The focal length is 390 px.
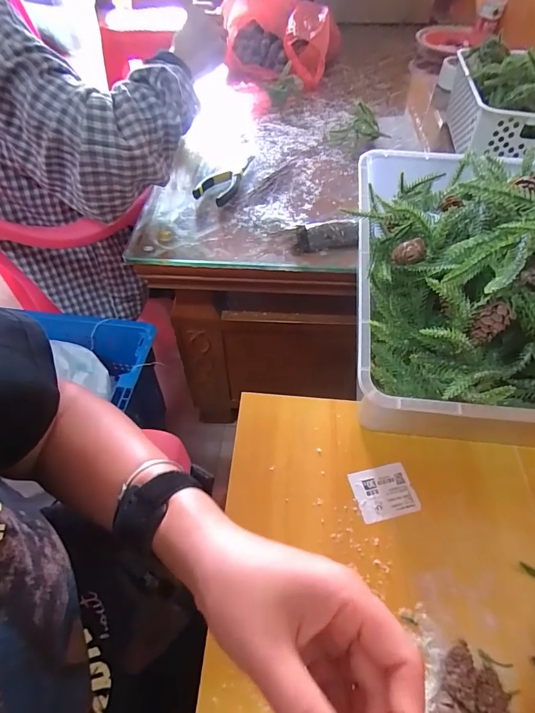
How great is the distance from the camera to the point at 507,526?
0.360 meters

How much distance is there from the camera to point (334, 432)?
0.418 metres

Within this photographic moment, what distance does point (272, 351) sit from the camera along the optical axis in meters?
0.755

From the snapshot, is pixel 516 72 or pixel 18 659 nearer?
pixel 18 659

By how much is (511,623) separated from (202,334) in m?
0.563

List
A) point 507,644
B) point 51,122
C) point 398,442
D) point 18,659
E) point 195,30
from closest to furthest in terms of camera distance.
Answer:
1. point 18,659
2. point 507,644
3. point 398,442
4. point 51,122
5. point 195,30

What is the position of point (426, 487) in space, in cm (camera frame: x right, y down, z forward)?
(15.8, 13.0, 38.4)

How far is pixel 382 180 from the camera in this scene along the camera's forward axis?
0.444m

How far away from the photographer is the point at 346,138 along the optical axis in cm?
76.9

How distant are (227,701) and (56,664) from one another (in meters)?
0.156

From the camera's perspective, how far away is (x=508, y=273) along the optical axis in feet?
0.890

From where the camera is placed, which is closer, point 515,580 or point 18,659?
point 18,659

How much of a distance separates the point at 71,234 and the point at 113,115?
236mm

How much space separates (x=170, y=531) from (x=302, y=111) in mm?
933

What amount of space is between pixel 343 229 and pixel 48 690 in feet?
1.807

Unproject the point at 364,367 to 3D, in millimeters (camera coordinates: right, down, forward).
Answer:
(75, 8, 297)

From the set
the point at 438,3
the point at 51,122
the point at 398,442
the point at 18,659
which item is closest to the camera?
the point at 18,659

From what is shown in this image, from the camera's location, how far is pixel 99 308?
83.4 cm

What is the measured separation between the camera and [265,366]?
0.801 m

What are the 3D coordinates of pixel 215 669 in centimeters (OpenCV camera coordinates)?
(-4.0, 23.8, 29.4)

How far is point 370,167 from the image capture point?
0.431 m

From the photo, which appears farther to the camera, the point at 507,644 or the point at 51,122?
the point at 51,122
